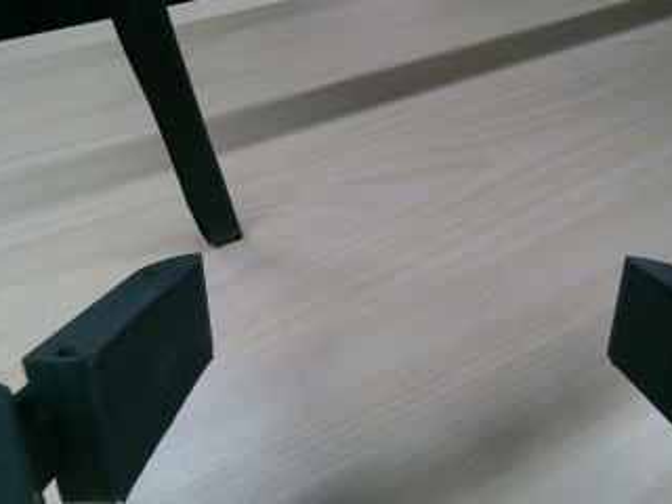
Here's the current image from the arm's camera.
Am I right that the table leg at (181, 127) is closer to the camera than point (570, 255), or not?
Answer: Yes.
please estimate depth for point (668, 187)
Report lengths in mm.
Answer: About 194 millimetres.
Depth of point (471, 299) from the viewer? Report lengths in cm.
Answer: About 16.5 centimetres.
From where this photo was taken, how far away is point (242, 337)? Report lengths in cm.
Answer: About 16.6 centimetres.
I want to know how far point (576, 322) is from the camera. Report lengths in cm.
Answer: About 15.3 centimetres.
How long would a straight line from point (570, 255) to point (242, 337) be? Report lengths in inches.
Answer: About 5.1 inches.
